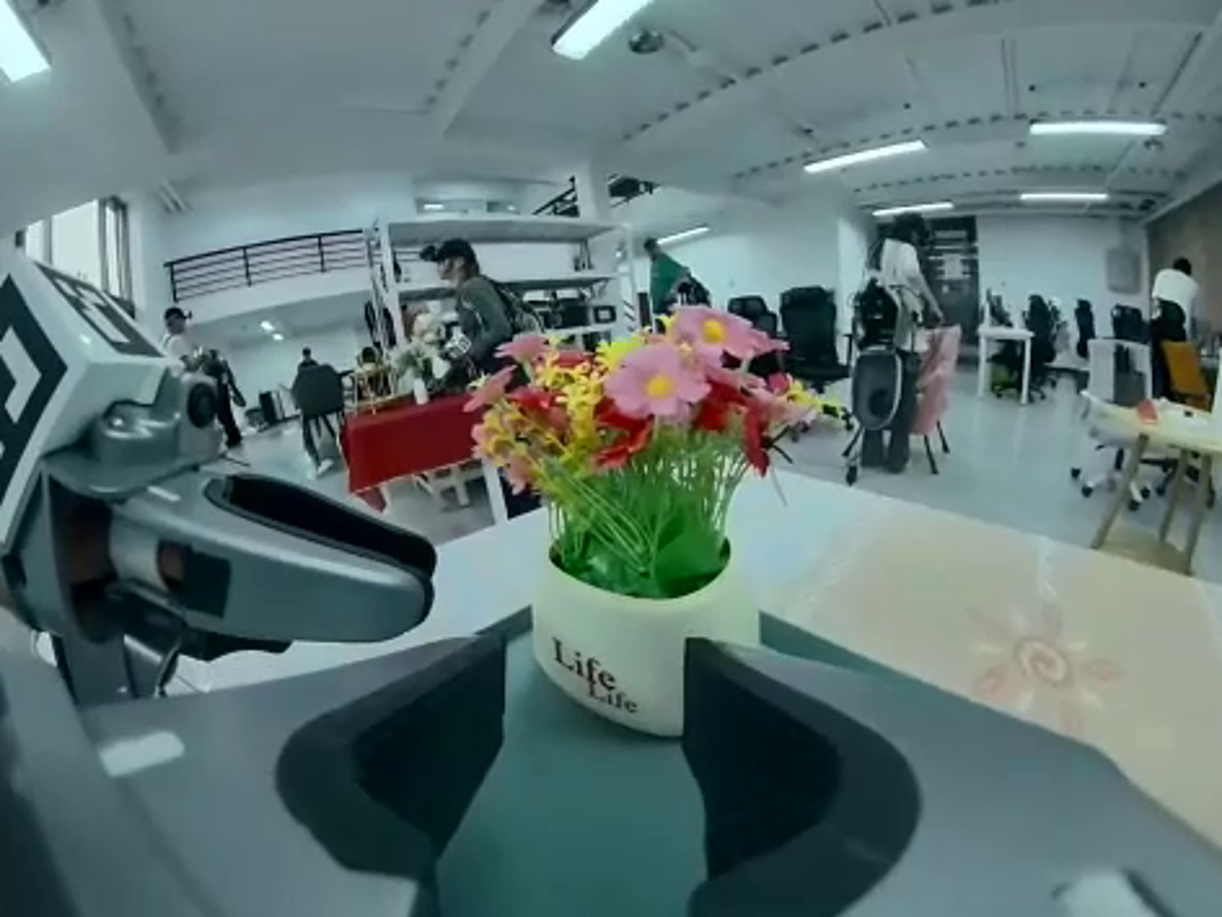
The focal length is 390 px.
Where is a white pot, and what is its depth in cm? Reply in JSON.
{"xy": [609, 654], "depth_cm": 16.7}
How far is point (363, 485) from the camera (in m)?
1.435
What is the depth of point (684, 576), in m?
0.169
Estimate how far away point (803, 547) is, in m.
0.306
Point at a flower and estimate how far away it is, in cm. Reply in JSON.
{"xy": [651, 382], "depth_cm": 12.9}
